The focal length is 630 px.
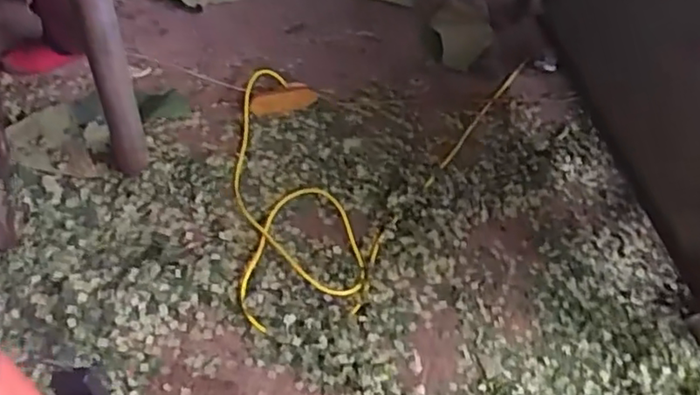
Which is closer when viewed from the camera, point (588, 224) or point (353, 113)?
point (588, 224)

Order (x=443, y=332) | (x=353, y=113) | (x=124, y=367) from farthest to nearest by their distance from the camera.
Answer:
(x=353, y=113) > (x=443, y=332) > (x=124, y=367)

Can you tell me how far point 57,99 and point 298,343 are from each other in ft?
3.446

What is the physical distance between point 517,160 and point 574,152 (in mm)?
171

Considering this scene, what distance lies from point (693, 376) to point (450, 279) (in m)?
0.563

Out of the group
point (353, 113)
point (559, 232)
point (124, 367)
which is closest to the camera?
point (124, 367)

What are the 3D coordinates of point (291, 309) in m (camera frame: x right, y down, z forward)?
(-0.132, 0.256, 1.435)

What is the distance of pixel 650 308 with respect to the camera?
1.502 m

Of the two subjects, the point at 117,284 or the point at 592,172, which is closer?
the point at 117,284

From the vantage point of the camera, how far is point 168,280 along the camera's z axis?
144.2 cm

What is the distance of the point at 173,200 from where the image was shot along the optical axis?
1.601 m

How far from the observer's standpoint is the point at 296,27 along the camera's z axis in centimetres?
216.1

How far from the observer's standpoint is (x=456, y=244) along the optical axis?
5.199 feet

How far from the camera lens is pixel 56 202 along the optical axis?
1564 millimetres

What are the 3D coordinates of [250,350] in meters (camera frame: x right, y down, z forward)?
(-0.224, 0.344, 1.412)

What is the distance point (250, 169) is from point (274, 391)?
0.607 meters

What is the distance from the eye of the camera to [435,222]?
5.281 feet

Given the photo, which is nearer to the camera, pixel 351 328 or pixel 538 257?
pixel 351 328

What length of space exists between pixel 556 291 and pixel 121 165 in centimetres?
115.4

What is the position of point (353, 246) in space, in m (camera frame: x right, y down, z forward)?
(0.008, 0.121, 1.572)

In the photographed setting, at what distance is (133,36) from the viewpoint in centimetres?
213.0

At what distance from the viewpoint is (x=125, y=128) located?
5.031ft

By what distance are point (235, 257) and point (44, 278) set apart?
1.373ft
